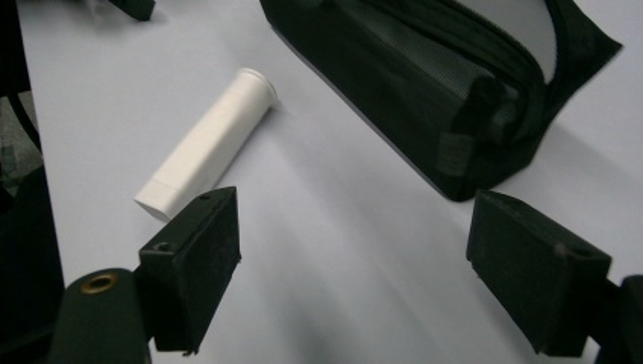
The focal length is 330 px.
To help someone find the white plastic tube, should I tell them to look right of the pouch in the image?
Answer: No.
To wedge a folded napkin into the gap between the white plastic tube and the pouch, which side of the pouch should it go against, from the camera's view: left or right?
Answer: Left.
